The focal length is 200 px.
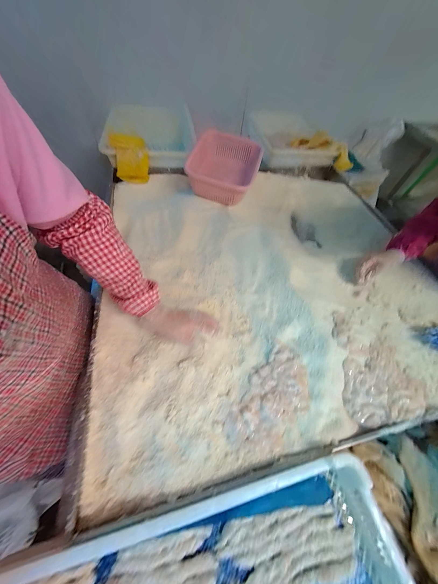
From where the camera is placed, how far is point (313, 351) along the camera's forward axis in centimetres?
43.6

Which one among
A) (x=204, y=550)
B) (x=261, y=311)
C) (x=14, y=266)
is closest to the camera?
(x=14, y=266)

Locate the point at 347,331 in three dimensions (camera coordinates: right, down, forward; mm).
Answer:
(285, 88, 446)

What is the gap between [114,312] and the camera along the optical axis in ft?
1.52

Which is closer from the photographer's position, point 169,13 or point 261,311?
point 261,311

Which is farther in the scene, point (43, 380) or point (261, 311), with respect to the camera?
point (261, 311)

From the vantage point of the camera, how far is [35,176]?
9.10 inches

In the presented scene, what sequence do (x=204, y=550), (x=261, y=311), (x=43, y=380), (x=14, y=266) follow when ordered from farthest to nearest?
(x=261, y=311) → (x=43, y=380) → (x=204, y=550) → (x=14, y=266)

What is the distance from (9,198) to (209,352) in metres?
0.36

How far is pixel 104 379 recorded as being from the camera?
382mm

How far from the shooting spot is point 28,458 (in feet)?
1.25

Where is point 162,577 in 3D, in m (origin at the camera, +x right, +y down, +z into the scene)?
(-0.072, 0.366, 0.258)

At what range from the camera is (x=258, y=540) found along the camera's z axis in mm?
283

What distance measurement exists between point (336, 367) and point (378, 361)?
95 mm

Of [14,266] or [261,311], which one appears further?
[261,311]

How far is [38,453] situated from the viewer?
1.308 ft

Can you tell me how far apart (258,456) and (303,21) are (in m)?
0.68

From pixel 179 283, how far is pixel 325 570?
54.5 centimetres

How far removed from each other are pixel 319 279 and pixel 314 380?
25.5cm

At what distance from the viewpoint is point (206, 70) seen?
66.1cm

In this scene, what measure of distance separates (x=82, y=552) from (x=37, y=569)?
0.159 ft

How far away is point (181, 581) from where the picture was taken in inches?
10.23

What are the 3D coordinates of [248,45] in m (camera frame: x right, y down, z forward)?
(0.069, -0.567, 0.464)
